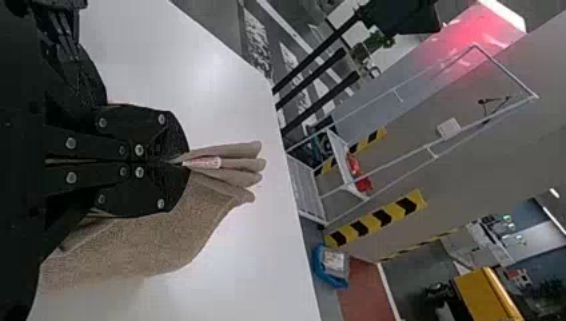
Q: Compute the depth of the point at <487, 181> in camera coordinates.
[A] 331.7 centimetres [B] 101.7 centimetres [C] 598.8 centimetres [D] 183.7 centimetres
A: D
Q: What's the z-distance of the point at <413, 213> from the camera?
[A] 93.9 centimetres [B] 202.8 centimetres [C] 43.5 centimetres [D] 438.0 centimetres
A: B
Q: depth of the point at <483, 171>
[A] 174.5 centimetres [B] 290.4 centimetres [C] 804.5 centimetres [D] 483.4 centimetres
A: A
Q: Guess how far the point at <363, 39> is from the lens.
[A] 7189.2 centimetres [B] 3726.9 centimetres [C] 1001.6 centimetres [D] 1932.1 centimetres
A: C
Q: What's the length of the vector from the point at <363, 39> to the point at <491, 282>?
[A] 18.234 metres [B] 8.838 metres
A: B
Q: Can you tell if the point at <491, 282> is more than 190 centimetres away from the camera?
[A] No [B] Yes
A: B
